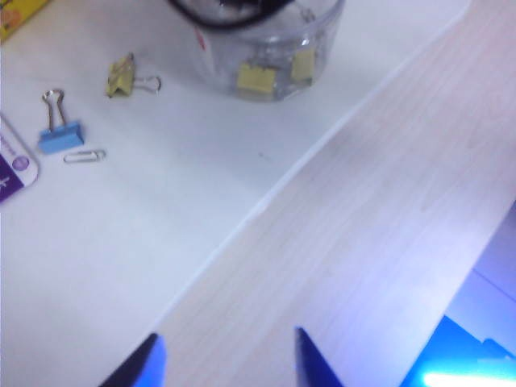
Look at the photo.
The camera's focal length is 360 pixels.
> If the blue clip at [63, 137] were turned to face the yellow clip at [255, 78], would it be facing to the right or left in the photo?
right
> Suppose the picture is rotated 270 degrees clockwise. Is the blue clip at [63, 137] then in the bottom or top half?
bottom
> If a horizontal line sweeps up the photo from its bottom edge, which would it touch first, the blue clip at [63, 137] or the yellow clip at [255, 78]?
the blue clip
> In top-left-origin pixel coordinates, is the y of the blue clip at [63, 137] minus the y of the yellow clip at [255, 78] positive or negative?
positive
